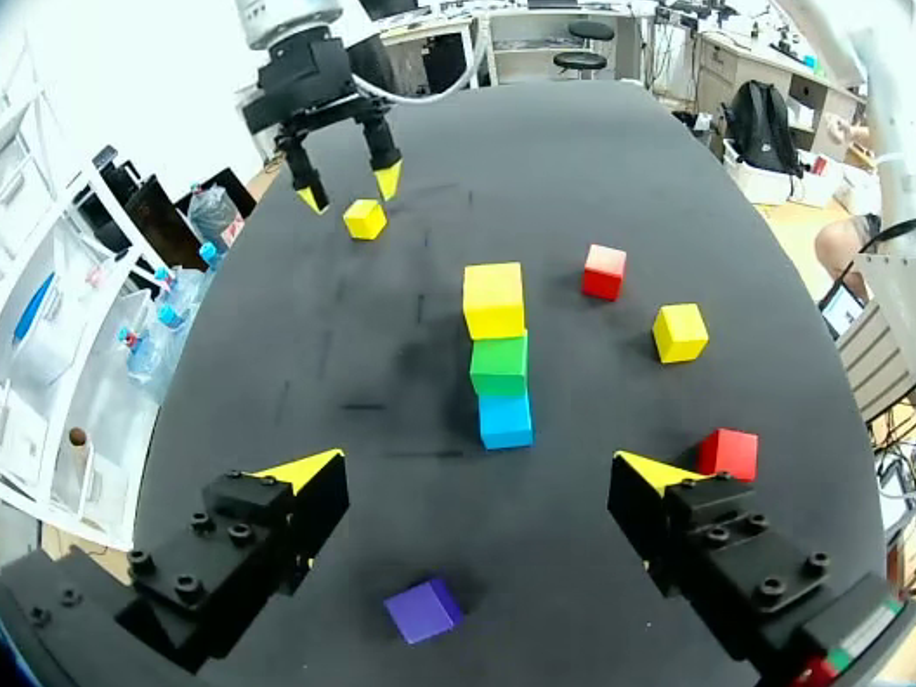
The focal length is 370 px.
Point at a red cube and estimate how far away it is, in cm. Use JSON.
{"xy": [604, 271], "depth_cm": 26.0}
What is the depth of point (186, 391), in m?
0.290
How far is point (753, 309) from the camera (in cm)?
25.3
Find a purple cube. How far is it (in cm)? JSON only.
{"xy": [422, 611], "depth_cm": 14.7}
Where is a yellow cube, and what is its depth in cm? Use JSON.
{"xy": [680, 337], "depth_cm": 21.8}
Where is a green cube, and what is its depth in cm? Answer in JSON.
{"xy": [500, 359], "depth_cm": 19.5}
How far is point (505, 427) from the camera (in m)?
0.204
